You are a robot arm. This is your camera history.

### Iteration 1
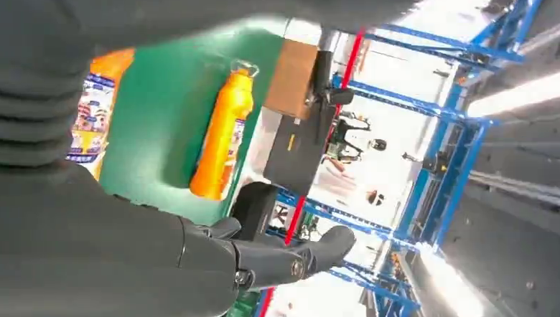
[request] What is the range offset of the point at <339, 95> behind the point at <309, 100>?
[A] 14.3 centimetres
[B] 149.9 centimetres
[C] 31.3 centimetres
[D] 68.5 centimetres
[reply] [D] 68.5 centimetres
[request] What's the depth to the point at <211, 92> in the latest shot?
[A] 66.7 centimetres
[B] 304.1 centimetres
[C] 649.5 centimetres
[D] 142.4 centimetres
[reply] [A] 66.7 centimetres

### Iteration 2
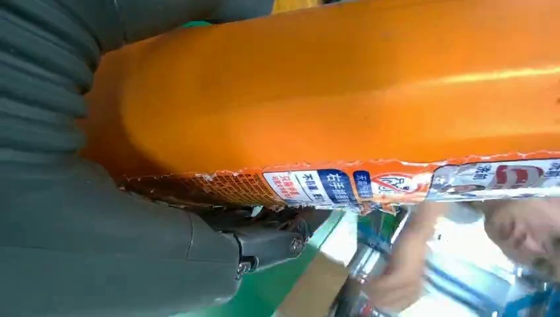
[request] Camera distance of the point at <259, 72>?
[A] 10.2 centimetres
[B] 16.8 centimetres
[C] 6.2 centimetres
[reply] [A] 10.2 centimetres
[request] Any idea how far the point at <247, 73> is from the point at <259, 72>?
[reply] 0.5 centimetres.
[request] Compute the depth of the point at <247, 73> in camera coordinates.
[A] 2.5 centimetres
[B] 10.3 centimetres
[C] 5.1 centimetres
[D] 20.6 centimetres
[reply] [B] 10.3 centimetres
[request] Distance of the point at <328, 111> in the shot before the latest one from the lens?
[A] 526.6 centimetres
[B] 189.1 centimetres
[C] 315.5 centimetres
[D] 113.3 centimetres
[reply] [D] 113.3 centimetres
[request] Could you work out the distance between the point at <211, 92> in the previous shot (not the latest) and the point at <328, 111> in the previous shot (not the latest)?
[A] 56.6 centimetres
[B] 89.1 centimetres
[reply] [A] 56.6 centimetres
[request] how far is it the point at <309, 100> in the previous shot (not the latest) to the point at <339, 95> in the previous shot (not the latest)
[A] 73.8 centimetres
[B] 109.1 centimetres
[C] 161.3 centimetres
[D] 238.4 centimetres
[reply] [A] 73.8 centimetres
